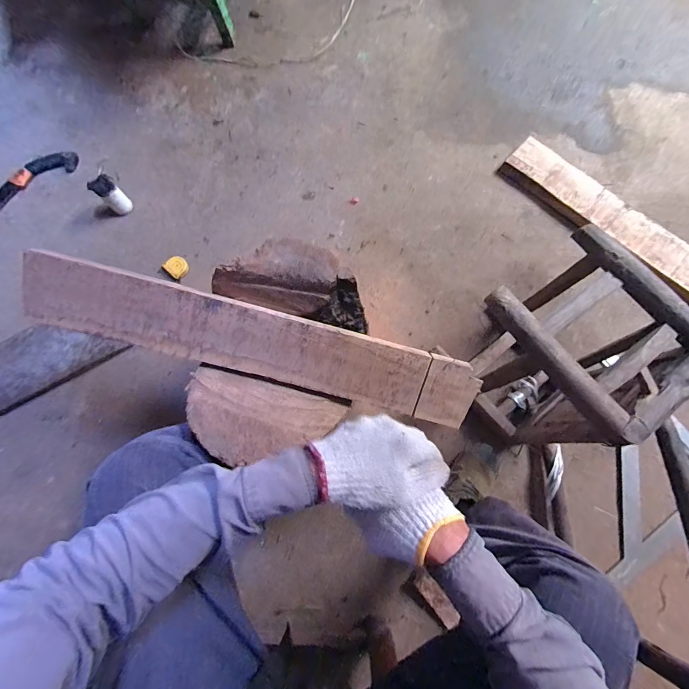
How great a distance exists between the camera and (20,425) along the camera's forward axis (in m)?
0.860

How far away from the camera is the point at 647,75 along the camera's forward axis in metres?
1.136

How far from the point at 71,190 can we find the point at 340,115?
0.838 metres

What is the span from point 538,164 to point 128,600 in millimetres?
1270

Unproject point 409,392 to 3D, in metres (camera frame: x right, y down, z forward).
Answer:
(0.107, 0.078, 0.550)

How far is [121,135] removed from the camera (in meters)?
1.053

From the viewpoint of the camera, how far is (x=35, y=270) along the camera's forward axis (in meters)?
0.549

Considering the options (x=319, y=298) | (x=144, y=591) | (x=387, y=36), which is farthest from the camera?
(x=387, y=36)

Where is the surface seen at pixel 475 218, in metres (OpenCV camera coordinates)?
(0.386, -0.372, 0.988)

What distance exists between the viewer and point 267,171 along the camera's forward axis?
1.020 m

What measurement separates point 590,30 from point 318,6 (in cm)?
94.2

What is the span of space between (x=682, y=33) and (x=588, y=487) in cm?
157.4

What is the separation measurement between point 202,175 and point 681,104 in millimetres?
1581

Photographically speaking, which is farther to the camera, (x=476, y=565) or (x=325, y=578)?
(x=325, y=578)

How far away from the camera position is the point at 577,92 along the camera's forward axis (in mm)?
1100

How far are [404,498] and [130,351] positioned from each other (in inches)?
33.75

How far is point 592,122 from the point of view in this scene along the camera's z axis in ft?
3.522

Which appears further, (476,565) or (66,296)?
(66,296)

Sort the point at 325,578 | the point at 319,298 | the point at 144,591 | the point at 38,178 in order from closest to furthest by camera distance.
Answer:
the point at 144,591, the point at 319,298, the point at 325,578, the point at 38,178

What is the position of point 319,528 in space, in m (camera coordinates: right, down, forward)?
(-0.060, 0.447, 0.812)

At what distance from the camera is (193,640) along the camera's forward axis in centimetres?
36.8

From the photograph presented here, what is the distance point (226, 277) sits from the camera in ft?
1.792

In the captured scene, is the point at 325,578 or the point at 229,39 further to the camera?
the point at 229,39
